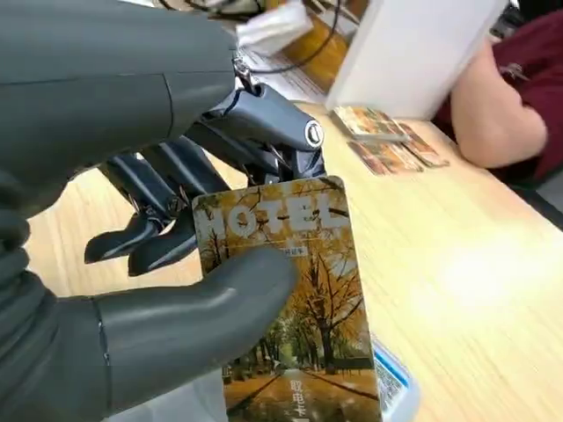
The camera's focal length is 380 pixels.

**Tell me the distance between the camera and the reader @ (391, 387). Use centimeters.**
16.4

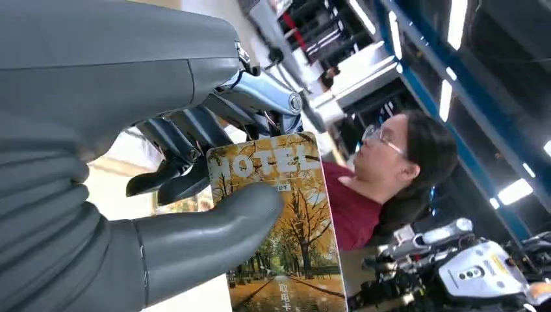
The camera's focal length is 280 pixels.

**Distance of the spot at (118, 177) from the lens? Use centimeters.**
36.5

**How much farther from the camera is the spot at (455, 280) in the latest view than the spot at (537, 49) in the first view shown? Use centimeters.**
68.4

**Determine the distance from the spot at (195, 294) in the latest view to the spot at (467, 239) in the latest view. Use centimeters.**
136.2

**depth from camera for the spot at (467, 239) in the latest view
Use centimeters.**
129.4

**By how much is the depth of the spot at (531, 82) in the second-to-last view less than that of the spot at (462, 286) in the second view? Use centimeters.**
69.5

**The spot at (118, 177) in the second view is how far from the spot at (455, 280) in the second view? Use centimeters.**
138.4

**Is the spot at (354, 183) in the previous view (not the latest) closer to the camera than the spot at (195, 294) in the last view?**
yep

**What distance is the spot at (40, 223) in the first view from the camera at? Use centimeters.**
18.7

